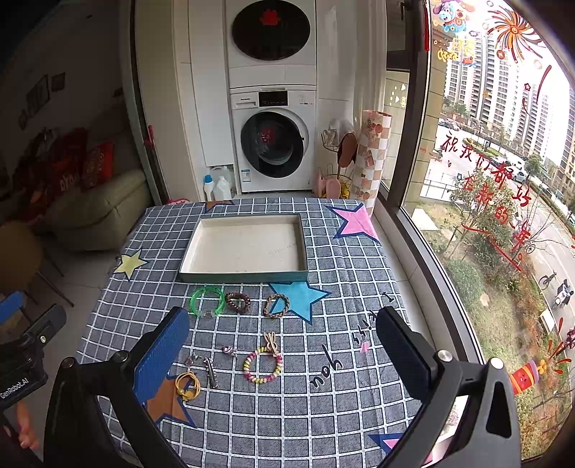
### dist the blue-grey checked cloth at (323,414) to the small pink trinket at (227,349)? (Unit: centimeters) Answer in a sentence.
distance from the blue-grey checked cloth to the small pink trinket is roughly 20.5 centimetres

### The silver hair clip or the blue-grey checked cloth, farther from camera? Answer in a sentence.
Depth comparison of the silver hair clip and the blue-grey checked cloth: the farther is the silver hair clip.

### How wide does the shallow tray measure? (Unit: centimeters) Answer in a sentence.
Edge to edge, the shallow tray spans 30.2 centimetres.

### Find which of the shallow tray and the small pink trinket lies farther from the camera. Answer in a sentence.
Between the shallow tray and the small pink trinket, the one lying at greater depth is the shallow tray.

